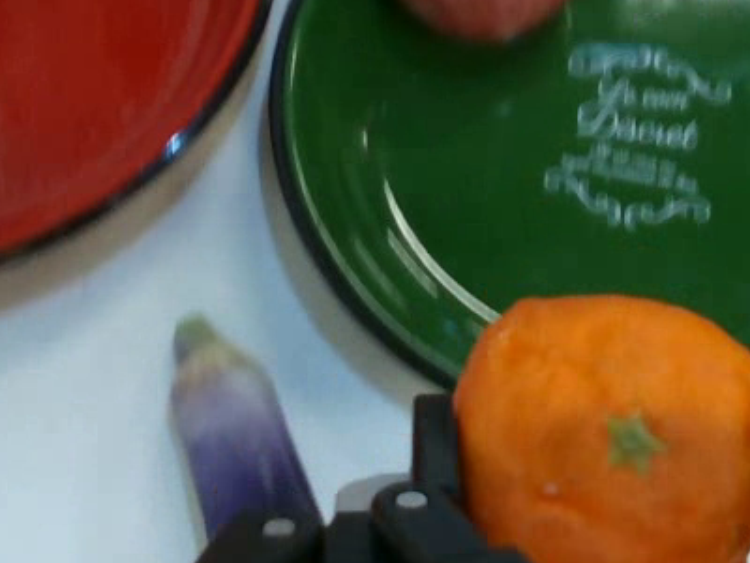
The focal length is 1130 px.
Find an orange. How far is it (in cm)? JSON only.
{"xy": [615, 413], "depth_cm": 15.8}
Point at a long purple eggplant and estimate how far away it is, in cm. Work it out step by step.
Position in the image: (244, 468)
Opposite edges: (183, 438), (280, 410)
Size in pixels = √((280 - 183)² + (438 - 410)²) = 101 px
Real size ≈ 2.9 cm
Depth = focal length · real size / size in pixels = 1130 · 2.9 / 101 = 32.4 cm
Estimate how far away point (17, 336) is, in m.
0.351
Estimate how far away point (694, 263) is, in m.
0.355
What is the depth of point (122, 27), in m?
0.383
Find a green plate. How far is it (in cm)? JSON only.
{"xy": [745, 136], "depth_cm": 37.0}
